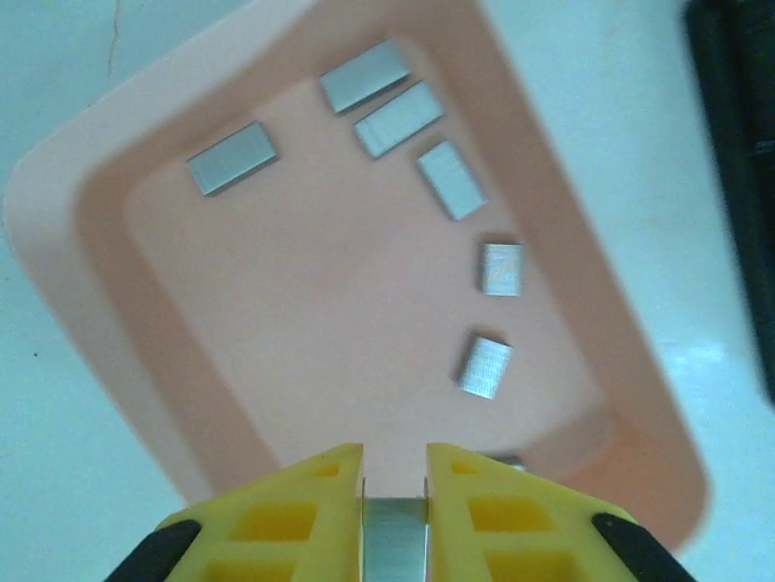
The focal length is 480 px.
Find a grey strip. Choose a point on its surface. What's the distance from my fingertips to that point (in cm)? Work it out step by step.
Where the fingertips would meet: at (396, 467), depth: about 9.4 cm
Grey strip: at (240, 154), depth: about 14.9 cm
Ahead = object depth - fingertip depth = 14.9 - 9.4 = 5.5 cm
Right of the fingertips: about -4.8 cm
Down from the fingertips: about -7.7 cm
Straight-line distance = sqrt(ahead^2 + right^2 + down^2) = sqrt(5.5^2 + (-4.8)^2 + (-7.7)^2) = 10.6 cm
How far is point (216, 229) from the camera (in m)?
0.159
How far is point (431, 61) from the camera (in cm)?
14.8
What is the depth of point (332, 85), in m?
0.146
